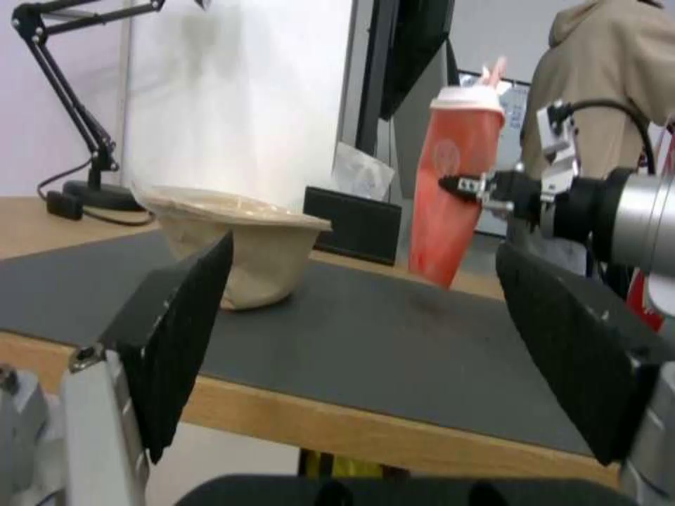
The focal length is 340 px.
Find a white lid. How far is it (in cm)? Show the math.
Position in the image: (453, 97)
Opposite edges: (438, 95), (498, 100)
Size in pixels = √((498 - 438)² + (100 - 95)²) = 60 px
Real size ≈ 6.6 cm
Distance = focal length × real size / size in pixels = 340 × 6.6 / 60 = 37.4 cm
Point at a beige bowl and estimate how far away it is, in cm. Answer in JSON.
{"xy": [275, 237], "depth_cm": 28.3}
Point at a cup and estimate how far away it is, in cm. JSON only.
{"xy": [467, 114], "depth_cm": 37.9}
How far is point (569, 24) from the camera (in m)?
1.129
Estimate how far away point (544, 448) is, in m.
0.207
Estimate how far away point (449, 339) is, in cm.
35.1
